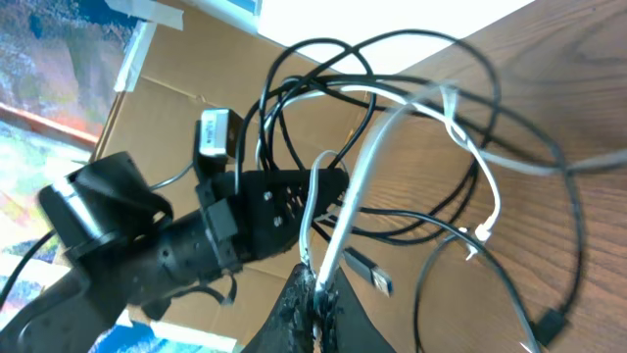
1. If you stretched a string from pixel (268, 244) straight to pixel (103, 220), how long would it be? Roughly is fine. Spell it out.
thirteen centimetres
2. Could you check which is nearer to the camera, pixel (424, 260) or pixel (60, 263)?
pixel (424, 260)
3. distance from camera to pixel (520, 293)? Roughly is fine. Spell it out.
twenty-nine centimetres
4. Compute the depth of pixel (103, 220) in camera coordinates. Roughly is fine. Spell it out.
twenty-four centimetres
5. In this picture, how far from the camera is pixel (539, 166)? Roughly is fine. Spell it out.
thirty-two centimetres
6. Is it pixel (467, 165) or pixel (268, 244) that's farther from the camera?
pixel (467, 165)
